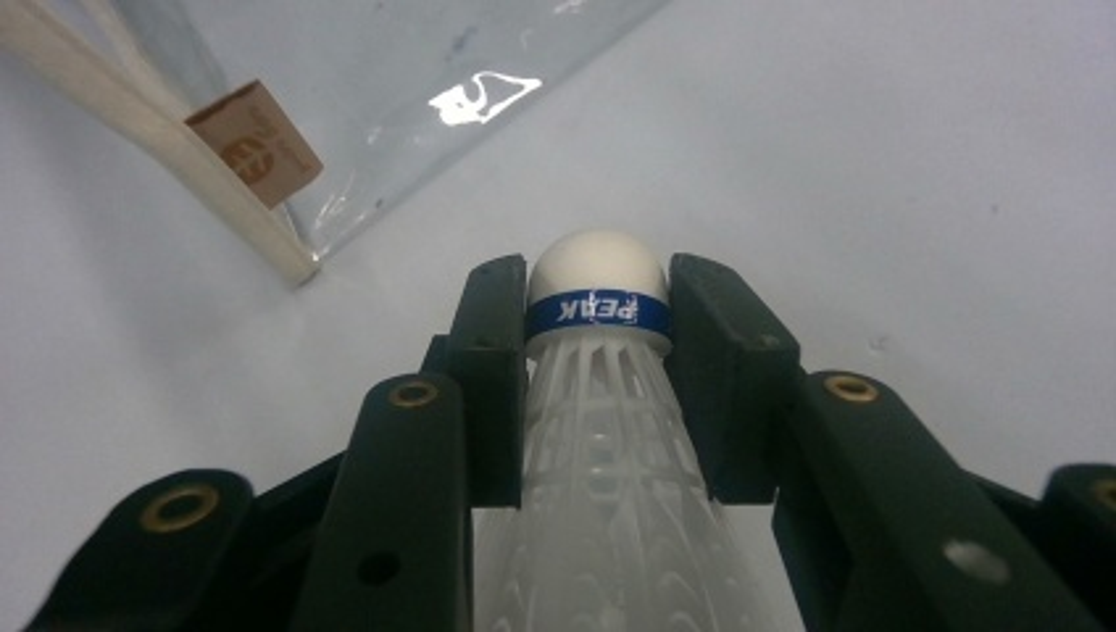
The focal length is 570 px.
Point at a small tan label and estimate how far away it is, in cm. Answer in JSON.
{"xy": [253, 140], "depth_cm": 12.7}
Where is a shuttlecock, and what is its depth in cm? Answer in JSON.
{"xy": [593, 396], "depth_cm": 9.1}
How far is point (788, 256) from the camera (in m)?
0.148
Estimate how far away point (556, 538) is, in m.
0.075
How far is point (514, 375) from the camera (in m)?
0.079
